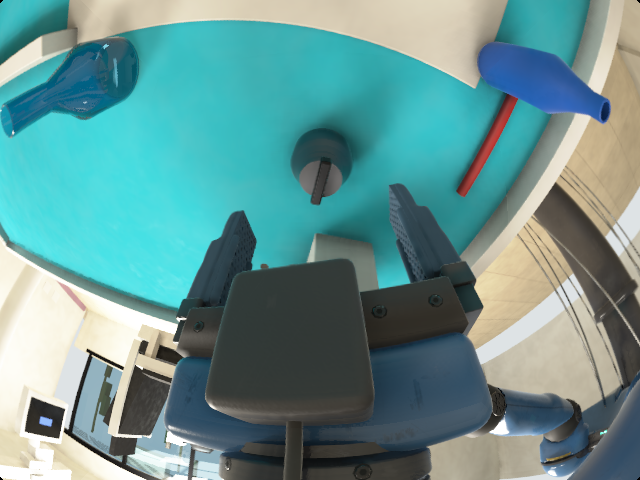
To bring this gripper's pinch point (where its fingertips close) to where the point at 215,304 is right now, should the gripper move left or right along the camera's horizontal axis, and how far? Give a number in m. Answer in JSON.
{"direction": "left", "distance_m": 0.045}

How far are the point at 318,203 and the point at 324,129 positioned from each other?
66mm

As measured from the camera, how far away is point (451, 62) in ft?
0.45

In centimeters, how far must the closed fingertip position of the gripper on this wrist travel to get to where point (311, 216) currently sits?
10.2

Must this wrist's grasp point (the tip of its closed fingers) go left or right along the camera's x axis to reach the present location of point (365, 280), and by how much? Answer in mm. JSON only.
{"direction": "right", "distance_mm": 48}

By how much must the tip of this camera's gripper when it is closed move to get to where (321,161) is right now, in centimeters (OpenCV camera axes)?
(0.2, -3.6, 0.0)

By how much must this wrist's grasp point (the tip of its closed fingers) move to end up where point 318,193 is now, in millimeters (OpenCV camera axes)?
(0, -17, 17)

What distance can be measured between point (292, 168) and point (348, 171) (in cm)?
4.6

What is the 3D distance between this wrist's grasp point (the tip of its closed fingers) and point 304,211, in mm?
98

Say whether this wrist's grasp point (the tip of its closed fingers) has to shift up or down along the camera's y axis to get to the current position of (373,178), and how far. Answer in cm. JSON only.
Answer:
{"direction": "up", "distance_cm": 4.2}

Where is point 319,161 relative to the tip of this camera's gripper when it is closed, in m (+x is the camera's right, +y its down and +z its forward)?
(0.001, -0.039, 0.007)

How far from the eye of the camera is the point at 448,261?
8.7 cm

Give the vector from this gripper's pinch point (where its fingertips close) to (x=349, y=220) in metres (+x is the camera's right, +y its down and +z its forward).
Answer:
(0.034, -0.004, 0.103)

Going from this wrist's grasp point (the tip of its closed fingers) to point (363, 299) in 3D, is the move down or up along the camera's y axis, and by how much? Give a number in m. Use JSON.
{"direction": "down", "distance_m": 0.035}

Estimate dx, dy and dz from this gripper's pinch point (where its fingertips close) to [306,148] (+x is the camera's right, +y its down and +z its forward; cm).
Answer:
(-0.9, -5.3, 1.6)

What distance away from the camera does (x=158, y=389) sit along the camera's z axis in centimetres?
157.9

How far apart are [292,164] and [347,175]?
0.05 m

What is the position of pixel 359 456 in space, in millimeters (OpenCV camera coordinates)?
(8, 46, 36)

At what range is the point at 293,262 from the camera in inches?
12.32

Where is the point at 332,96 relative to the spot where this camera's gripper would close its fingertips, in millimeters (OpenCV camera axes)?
(11, -99, 12)
